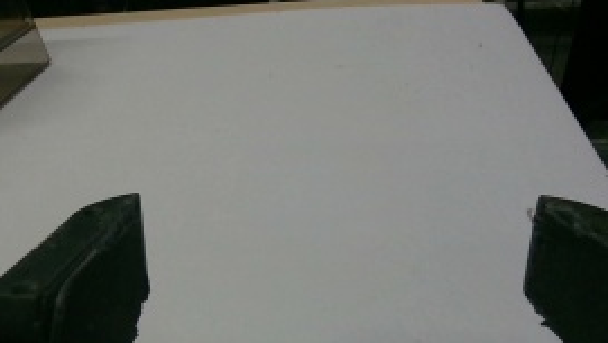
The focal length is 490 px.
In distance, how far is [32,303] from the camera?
0.196 feet

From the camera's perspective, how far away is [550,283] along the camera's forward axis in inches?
3.41

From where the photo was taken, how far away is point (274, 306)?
0.19 metres

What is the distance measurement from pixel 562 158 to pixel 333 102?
0.448ft

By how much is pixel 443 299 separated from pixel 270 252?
7.6 cm

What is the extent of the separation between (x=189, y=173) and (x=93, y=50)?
23.1 centimetres

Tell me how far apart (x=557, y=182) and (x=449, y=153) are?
5.4cm

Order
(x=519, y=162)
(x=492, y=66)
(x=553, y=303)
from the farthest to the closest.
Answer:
(x=492, y=66), (x=519, y=162), (x=553, y=303)

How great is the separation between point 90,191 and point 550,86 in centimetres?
28.4

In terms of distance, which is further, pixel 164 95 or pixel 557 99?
pixel 164 95

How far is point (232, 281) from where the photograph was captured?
20.5 cm

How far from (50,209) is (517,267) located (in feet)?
0.75

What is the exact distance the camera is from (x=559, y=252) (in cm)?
8.4

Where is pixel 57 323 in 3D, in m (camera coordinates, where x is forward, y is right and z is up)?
(0.062, -0.032, -0.020)

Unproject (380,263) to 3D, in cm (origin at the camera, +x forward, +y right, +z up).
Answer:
(20.6, 3.2, -3.9)

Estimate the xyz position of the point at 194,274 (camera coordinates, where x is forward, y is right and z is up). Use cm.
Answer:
(21.0, -4.8, -4.5)

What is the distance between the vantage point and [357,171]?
25.8cm

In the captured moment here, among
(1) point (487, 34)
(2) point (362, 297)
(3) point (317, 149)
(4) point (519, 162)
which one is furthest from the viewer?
(1) point (487, 34)

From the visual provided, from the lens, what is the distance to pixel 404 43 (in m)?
0.38

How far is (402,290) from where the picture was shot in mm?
194

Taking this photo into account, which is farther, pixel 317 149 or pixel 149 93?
pixel 149 93

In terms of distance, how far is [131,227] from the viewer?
0.09 m
